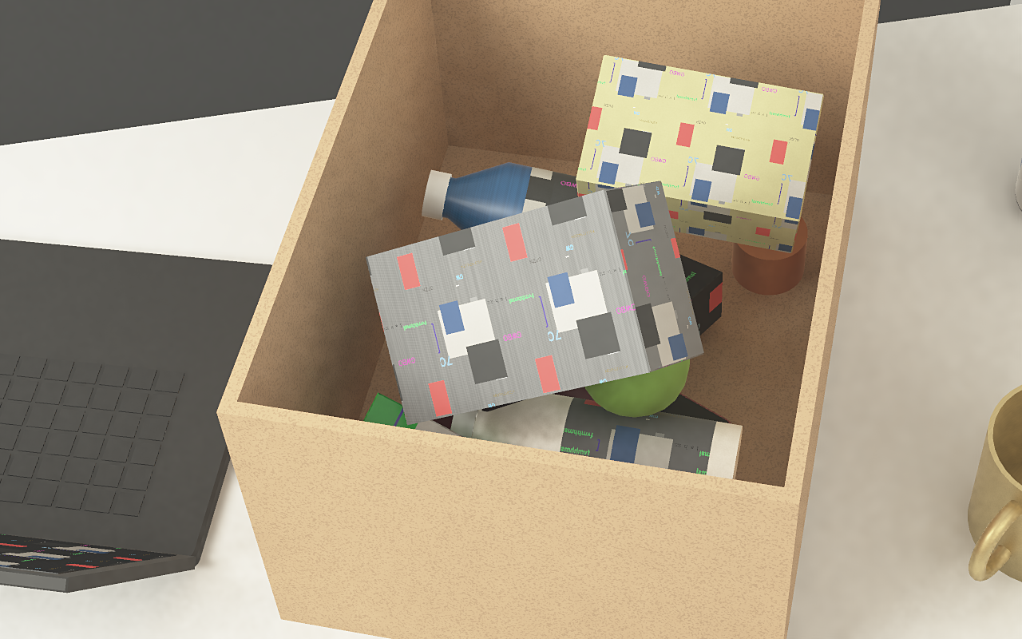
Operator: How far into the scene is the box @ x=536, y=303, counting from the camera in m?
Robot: 1.03 metres.
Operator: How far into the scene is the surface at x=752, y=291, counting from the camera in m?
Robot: 1.30 metres.
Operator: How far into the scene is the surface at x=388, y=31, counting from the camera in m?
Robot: 1.19 metres.
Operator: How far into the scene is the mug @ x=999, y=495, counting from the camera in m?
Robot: 1.12 metres.
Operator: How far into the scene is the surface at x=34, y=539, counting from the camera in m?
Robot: 1.18 metres.
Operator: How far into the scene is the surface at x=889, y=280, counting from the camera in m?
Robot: 1.30 metres.
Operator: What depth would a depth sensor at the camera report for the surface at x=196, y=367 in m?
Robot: 1.28 metres.
